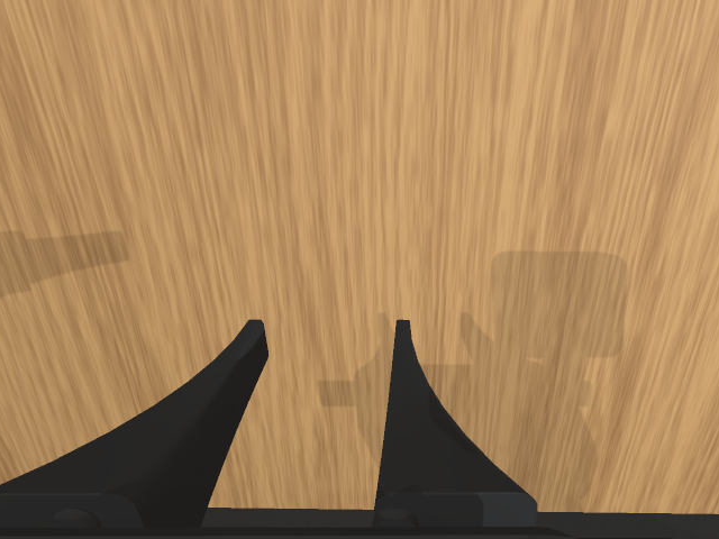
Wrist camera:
1. Gripper needs to face the surface at (90,83). What's the shift across and up/down, in cm? Use signs: + is right and down.
-8.8, -4.2
2. What's the planar correction from the current tool axis to the surface at (521,462), in cm? Use signs: + is right and down.
+6.6, +13.0
3. From the jaws, how far left or right is the surface at (593,299), in cm? Positive means right.
+8.8
4. Along the approach direction, how far must the gripper still advance to reach the surface at (521,462), in cm?
8.4
5. gripper pushed 15 centimeters where it points... still short of the surface at (593,299)? (Y/N)
N.
6. So how far away from us is the surface at (90,83) in this picture, in cm?
16.4
